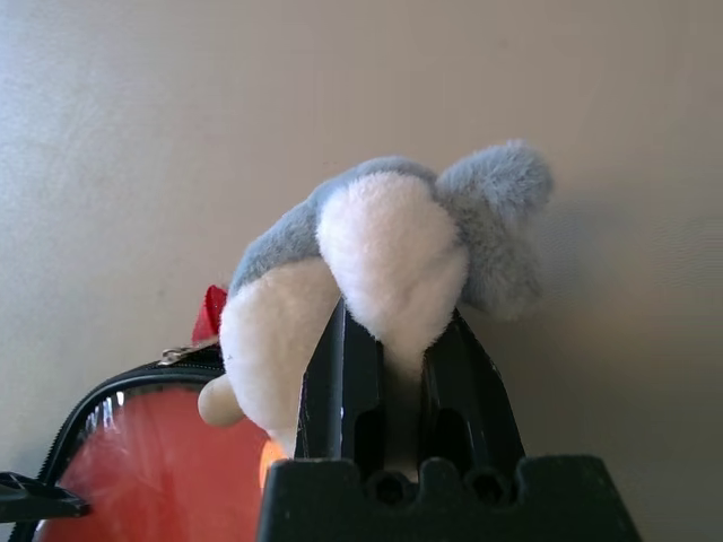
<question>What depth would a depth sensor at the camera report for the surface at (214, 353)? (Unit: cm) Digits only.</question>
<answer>17.4</answer>
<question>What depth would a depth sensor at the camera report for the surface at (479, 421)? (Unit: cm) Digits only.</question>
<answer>8.0</answer>
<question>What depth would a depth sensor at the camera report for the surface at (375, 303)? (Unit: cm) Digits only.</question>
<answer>10.0</answer>
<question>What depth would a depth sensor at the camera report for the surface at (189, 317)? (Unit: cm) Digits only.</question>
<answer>18.6</answer>
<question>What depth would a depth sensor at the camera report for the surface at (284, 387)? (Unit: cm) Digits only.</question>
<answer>11.5</answer>
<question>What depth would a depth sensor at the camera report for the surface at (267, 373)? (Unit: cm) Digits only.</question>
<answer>11.5</answer>
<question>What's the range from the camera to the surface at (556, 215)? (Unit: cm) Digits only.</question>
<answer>13.0</answer>
